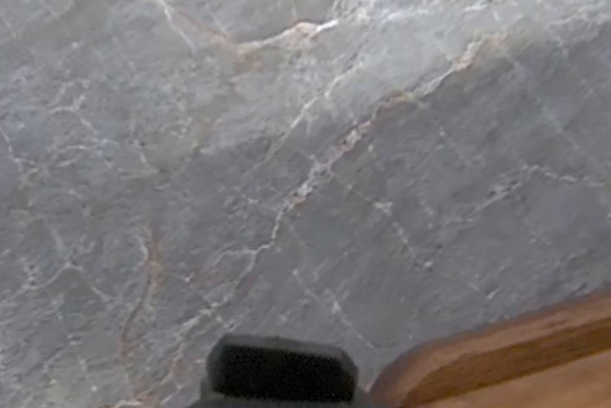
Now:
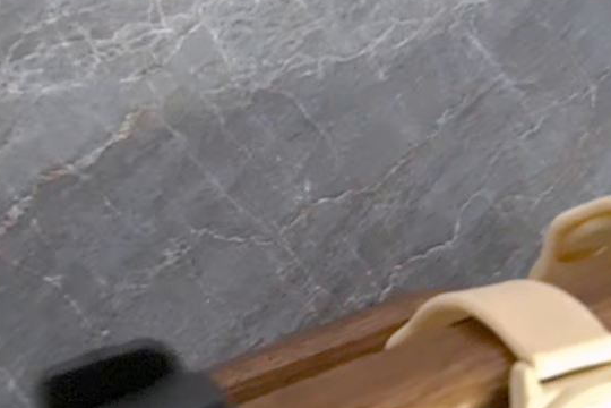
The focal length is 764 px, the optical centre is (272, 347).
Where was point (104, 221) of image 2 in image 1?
[438, 151]
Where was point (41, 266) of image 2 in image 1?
[373, 192]
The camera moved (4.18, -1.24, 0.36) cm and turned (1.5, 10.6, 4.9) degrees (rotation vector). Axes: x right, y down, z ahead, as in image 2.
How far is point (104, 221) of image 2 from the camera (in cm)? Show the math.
Match in image 1: (438, 151)
Lens distortion: small, but non-square pixels can throw off triangulation
Depth: about 18.3 cm
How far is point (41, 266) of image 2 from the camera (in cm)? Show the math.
Match in image 1: (373, 192)
Lens distortion: small, but non-square pixels can throw off triangulation
Depth: about 17.9 cm
